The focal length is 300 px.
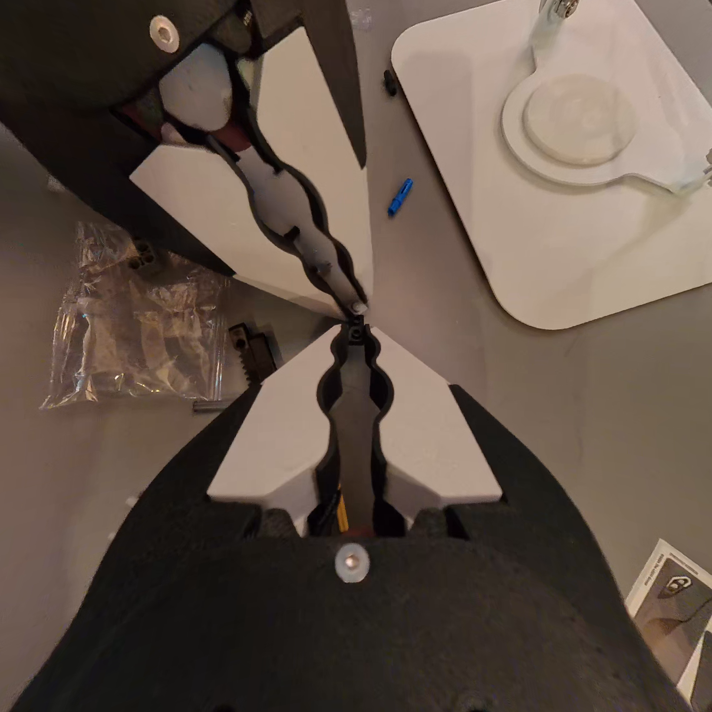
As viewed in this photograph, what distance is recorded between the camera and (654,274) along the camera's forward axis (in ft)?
0.528

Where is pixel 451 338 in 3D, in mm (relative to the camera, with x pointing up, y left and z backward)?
(10, -51, -161)

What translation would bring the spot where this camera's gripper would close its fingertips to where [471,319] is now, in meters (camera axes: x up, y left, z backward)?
(0.005, -0.062, -0.011)

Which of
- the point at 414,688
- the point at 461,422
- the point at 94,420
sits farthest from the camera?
the point at 94,420

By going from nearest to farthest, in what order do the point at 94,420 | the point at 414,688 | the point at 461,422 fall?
the point at 414,688 → the point at 461,422 → the point at 94,420

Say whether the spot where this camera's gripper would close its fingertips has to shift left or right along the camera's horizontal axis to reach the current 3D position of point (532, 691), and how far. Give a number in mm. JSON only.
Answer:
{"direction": "right", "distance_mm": 22}

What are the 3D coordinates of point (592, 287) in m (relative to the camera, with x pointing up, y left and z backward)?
(0.037, -0.127, -0.161)

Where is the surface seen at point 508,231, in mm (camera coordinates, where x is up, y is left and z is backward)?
(71, -87, -170)

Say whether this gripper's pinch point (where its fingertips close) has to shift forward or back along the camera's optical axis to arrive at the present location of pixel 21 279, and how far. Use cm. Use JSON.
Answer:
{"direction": "forward", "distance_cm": 2.3}

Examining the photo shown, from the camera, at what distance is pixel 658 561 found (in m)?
0.135

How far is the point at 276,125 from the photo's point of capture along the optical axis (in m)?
0.093

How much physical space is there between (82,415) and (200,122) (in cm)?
15.4

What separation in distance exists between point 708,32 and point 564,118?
138 mm

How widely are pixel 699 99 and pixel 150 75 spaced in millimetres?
296

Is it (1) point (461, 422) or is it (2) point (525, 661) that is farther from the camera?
(1) point (461, 422)

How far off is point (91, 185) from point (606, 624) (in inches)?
5.85

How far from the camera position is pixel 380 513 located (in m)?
0.143

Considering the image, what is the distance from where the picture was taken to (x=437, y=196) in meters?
0.180

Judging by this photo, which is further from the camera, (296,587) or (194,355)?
(194,355)

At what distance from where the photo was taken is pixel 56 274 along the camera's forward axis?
6.92 inches

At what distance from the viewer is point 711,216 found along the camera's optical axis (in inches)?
6.56

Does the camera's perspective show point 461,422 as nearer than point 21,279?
Yes

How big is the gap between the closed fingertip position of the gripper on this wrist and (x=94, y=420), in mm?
146

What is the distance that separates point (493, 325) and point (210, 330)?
15.5cm

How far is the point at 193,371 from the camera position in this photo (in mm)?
160

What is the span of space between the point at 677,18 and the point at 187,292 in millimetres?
369

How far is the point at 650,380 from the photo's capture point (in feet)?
0.500
